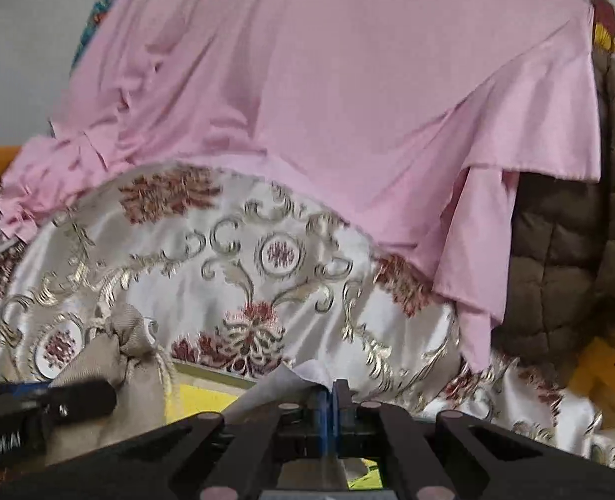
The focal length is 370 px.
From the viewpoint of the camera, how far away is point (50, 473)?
0.151 ft

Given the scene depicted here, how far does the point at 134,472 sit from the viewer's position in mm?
54

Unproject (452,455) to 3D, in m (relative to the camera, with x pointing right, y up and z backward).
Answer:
(0.032, -0.045, -0.068)

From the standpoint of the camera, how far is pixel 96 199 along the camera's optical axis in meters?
0.497

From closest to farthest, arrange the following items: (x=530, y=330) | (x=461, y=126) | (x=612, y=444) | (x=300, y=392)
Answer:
1. (x=300, y=392)
2. (x=612, y=444)
3. (x=530, y=330)
4. (x=461, y=126)

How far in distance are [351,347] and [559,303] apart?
14.29 inches

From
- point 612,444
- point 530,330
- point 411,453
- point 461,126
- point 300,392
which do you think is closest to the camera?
point 411,453

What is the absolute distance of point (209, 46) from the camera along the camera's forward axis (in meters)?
0.794

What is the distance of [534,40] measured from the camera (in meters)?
0.773

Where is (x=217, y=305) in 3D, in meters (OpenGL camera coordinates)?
(-0.104, -0.062, -0.415)

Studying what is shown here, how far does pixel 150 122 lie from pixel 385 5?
643 mm

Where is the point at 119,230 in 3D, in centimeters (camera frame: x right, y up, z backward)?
(-24.3, 3.2, -43.6)

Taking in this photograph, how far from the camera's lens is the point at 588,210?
49.8 cm

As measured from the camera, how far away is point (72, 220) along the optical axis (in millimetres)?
443

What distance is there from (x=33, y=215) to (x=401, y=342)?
623 millimetres

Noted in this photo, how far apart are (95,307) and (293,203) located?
0.323m

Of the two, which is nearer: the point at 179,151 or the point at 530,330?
the point at 530,330

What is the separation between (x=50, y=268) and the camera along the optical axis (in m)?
0.373

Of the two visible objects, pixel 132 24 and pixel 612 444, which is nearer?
pixel 612 444

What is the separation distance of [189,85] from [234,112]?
13.9cm

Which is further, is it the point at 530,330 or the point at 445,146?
the point at 445,146

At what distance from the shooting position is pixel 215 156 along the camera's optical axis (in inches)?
25.06

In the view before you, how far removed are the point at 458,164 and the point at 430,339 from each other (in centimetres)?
43.4
